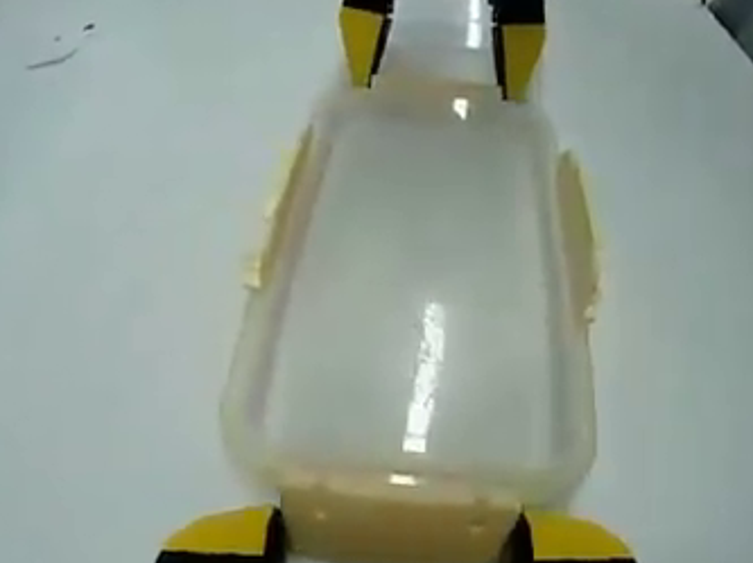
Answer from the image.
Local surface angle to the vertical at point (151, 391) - 90 degrees
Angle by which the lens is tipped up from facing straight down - 34 degrees
